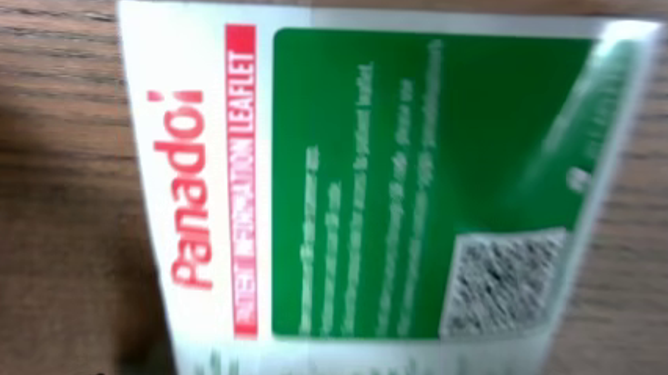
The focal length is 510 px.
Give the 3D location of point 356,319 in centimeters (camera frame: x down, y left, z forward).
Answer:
(1.6, -0.3, 6.1)

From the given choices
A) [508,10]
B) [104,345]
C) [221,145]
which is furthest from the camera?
[104,345]

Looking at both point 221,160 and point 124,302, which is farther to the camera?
point 124,302

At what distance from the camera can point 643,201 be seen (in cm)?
8.6

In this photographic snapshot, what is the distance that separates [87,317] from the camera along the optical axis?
93mm

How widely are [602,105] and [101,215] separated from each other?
0.246ft

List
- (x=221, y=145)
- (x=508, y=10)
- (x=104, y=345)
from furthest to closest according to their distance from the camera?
(x=104, y=345) > (x=508, y=10) > (x=221, y=145)

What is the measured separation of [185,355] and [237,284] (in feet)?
0.044

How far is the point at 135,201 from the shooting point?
8.4cm

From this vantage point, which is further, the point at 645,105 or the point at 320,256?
the point at 645,105

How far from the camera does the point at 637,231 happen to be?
0.290ft

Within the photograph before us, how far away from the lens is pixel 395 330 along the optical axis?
2.44 inches

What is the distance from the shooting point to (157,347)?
0.316 feet

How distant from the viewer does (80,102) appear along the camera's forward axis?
77mm

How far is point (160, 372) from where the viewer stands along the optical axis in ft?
0.325

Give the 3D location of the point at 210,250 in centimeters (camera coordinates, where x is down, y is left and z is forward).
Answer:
(0.7, 1.4, 5.7)

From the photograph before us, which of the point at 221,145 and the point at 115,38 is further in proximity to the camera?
the point at 115,38

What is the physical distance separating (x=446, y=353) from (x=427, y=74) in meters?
0.035

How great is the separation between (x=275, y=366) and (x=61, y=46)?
5.5 cm

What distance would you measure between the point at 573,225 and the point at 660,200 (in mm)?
40

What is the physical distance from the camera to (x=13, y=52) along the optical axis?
2.89 inches

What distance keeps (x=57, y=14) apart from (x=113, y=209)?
0.101ft

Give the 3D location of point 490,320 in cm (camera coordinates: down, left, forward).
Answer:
(1.6, -1.9, 6.2)
